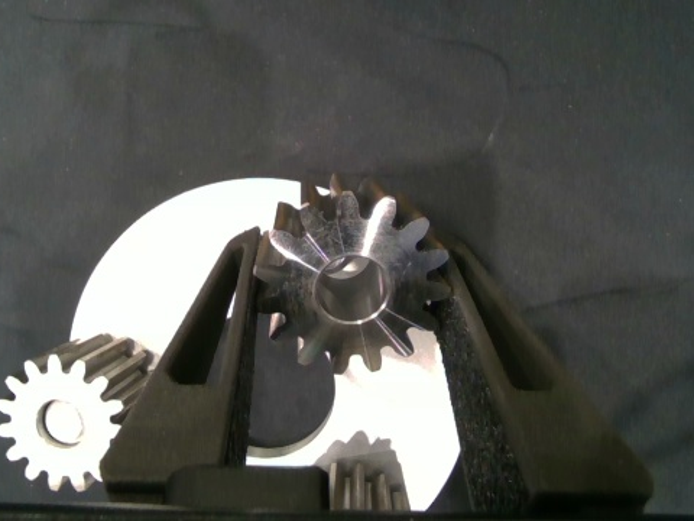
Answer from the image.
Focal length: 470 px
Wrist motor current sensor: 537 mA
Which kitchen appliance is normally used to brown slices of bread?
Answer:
A toaster
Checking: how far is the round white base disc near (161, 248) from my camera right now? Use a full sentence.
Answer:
The distance from the camera to the round white base disc near (161, 248) is 15.2 centimetres.
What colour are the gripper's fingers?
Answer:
The gripper's fingers are black.
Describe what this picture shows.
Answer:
A black two-fingered gripper holds a shiny metal gear above a pale round plate, with other gears nearby on a dark surface.
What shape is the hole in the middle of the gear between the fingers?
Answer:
The hole is round.
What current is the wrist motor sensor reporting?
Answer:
537 mA
